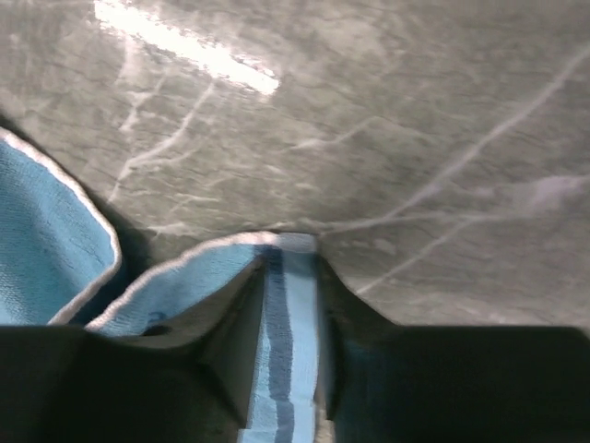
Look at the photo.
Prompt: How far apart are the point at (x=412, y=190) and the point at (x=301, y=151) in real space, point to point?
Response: 4.0cm

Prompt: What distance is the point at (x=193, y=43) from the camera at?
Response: 11.1cm

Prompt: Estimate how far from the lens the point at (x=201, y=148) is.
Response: 13.3cm

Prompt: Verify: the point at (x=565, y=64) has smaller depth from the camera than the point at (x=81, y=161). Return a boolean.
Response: true

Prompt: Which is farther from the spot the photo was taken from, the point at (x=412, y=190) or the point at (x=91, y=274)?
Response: the point at (x=91, y=274)

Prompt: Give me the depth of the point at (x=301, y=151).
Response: 12.5cm

